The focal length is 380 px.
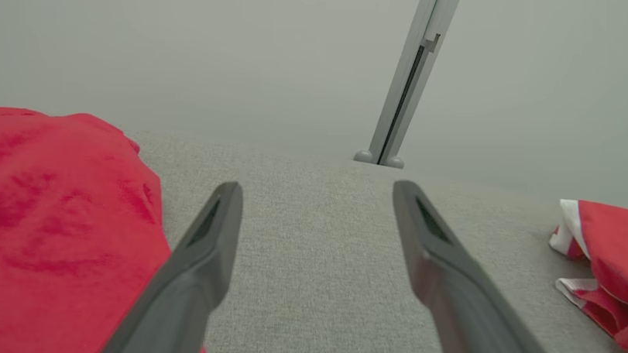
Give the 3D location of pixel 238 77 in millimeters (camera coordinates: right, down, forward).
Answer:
(-139, -186, 709)

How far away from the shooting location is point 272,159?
415mm

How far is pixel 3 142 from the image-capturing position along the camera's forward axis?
0.752 feet

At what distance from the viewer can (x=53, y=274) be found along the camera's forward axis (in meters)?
0.201

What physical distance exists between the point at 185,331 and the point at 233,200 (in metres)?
0.035

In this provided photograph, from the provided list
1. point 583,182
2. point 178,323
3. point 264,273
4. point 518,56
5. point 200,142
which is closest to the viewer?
point 178,323

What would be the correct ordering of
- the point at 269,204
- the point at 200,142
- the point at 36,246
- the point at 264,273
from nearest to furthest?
the point at 36,246 < the point at 264,273 < the point at 269,204 < the point at 200,142

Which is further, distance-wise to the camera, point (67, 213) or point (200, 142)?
point (200, 142)

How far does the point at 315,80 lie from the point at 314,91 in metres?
0.022

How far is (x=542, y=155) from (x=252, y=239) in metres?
0.783

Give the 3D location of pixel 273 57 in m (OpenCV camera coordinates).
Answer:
(-0.073, -0.220, 0.694)

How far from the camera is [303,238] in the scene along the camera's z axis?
0.296 metres

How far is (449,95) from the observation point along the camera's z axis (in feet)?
2.452

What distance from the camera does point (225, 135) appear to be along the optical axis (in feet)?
2.506

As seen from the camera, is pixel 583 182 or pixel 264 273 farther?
pixel 583 182

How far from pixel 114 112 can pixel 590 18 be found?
3.016 feet

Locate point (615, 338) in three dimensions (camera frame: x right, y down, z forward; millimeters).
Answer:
(215, 116, 262)

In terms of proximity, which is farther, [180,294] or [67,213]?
[67,213]

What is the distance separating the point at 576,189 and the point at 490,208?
61.8 centimetres

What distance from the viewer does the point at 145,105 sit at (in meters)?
0.728

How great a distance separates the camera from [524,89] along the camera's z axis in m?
0.745

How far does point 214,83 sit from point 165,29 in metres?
0.121

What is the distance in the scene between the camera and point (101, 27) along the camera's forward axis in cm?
65.0
